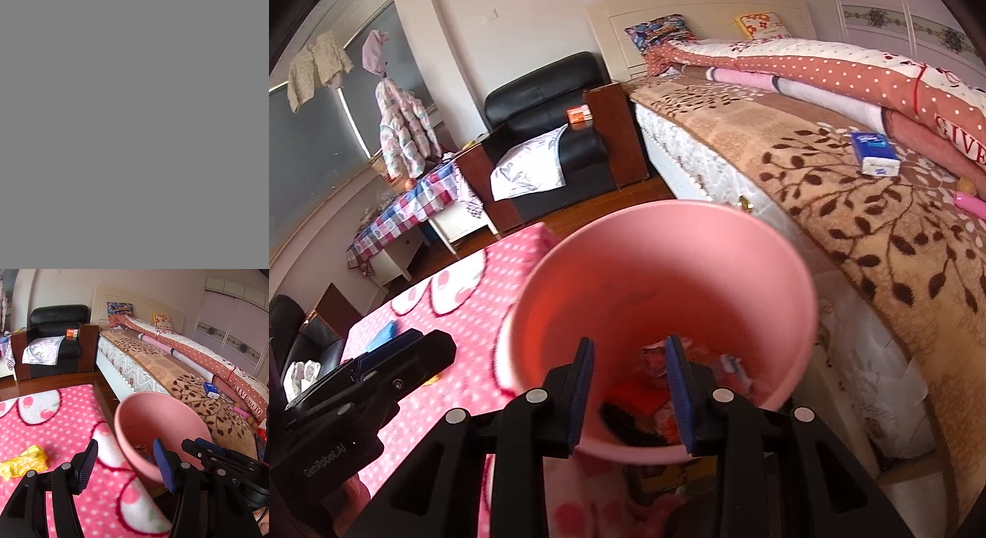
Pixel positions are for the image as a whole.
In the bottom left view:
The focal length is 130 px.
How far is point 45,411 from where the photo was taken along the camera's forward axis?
0.23 meters

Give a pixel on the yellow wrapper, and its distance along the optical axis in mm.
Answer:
[24, 462], 121 mm

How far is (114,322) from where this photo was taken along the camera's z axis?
1356 millimetres

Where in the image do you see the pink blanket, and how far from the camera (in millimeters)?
(70, 413), 246 millimeters

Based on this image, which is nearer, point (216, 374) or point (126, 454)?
point (126, 454)

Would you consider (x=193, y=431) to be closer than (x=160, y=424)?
Yes

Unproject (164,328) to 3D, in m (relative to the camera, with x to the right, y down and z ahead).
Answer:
(0.518, -1.265, 1.827)

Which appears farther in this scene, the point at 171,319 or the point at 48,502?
the point at 171,319

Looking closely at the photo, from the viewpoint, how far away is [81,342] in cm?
108.7

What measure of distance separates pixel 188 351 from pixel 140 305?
1.56 meters

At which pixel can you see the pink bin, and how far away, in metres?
[160,418], 0.360 metres

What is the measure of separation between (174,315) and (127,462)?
2614mm

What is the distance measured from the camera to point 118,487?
159 millimetres

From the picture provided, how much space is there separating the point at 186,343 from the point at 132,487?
0.75 m

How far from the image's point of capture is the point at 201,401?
42.0cm

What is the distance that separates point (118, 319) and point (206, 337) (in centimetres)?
212.6

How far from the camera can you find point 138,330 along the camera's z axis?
104.4 cm

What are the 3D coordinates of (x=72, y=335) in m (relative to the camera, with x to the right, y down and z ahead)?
(-0.716, -0.823, 1.237)

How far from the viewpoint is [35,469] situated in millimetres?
131

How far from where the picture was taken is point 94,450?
10.2 centimetres
